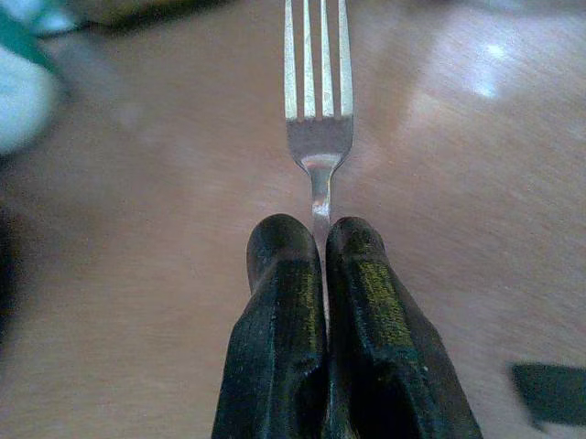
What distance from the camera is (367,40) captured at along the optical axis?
154 mm

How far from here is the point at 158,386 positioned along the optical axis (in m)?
0.117

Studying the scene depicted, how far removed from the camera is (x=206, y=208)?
14.5 cm

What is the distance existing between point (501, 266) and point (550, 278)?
12mm

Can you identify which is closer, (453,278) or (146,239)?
(453,278)

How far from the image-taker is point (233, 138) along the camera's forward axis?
0.155m

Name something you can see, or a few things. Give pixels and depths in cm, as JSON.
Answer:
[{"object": "fork", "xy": [320, 137], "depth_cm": 13.3}]

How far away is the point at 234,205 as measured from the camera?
0.460ft

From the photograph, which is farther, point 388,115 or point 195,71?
point 195,71

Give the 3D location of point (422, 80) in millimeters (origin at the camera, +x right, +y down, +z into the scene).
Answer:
(49, -54, 141)

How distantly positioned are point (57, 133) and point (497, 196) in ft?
0.691

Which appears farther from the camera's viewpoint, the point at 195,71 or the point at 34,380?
the point at 195,71

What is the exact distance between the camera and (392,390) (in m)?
0.055

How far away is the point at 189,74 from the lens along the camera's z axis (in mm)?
188

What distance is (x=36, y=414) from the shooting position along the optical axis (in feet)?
0.408

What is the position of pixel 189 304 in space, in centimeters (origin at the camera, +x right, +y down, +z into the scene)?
(-3.7, 3.0, 12.8)

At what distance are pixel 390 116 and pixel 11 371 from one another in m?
0.168
